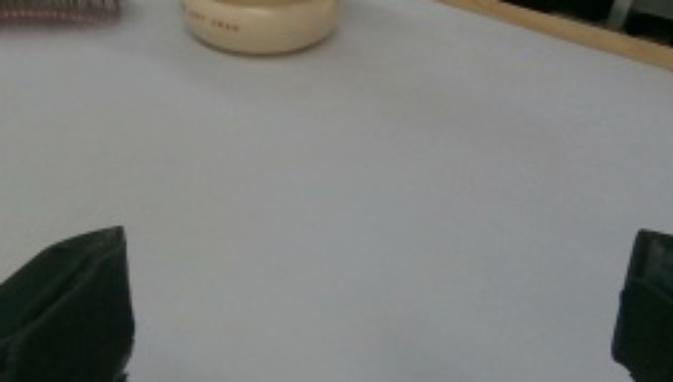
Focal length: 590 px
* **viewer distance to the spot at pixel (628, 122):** 12.9 in
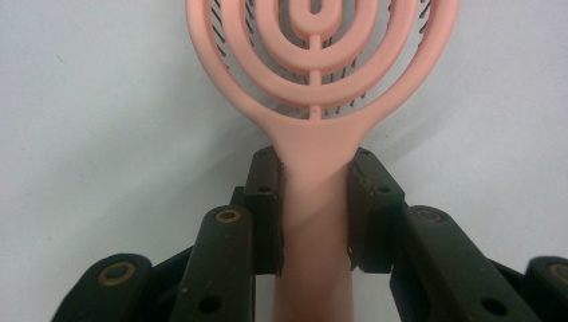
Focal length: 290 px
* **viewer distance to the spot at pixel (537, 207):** 4.4 in
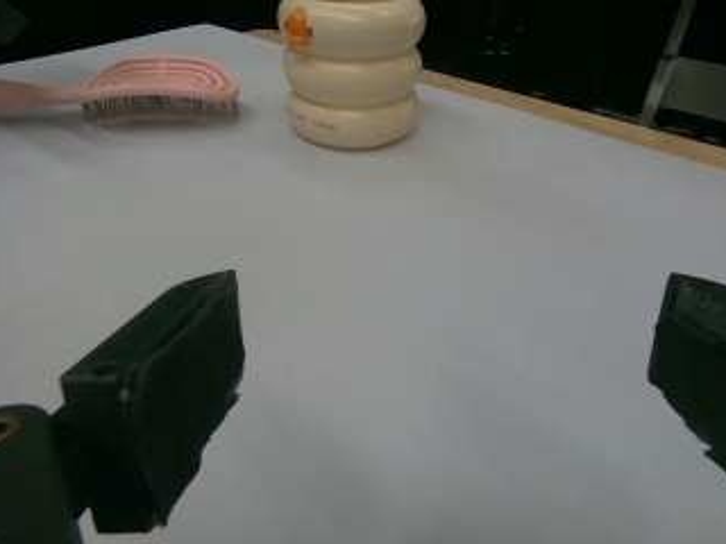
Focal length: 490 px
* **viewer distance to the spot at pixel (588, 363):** 8.2 in
